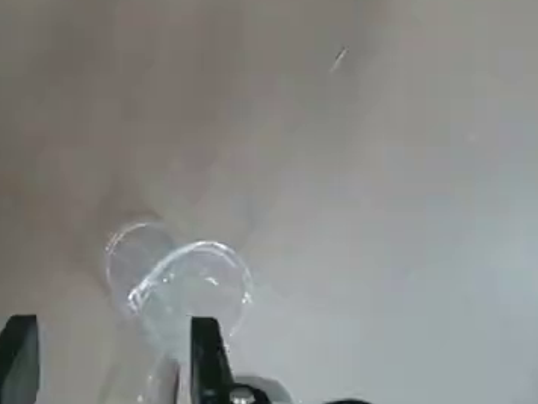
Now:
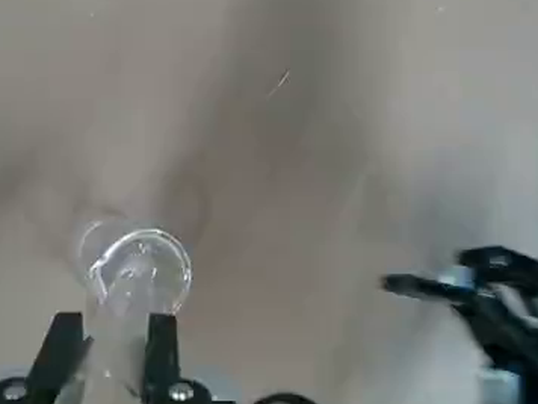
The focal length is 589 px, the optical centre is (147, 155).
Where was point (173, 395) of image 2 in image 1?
on the gripper
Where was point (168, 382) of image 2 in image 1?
on the gripper
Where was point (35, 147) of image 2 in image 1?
[40, 133]
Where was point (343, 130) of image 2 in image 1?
[408, 117]
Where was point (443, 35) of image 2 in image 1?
[523, 5]
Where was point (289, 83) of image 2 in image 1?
[349, 58]
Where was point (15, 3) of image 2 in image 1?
out of view
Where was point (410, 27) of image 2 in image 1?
out of view
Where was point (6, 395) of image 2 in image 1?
on the gripper
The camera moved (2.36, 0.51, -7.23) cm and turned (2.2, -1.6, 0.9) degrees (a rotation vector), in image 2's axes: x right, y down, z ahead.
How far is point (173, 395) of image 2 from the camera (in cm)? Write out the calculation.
Match in image 1: it moves with the camera, so can't triangulate
Estimated depth ~ 10.8 cm
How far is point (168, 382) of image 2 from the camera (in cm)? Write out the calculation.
Match in image 1: it moves with the camera, so can't triangulate
Estimated depth ~ 11.4 cm
